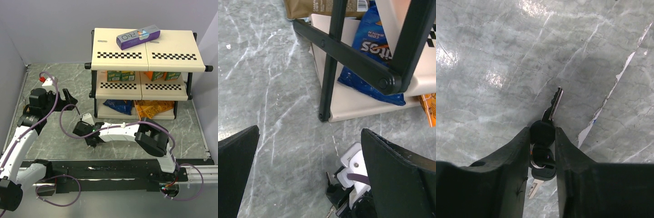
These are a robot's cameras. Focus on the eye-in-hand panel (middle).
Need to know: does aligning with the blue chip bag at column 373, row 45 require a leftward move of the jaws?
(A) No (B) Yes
A

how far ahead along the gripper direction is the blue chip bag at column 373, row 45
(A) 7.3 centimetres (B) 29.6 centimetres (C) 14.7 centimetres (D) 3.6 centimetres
B

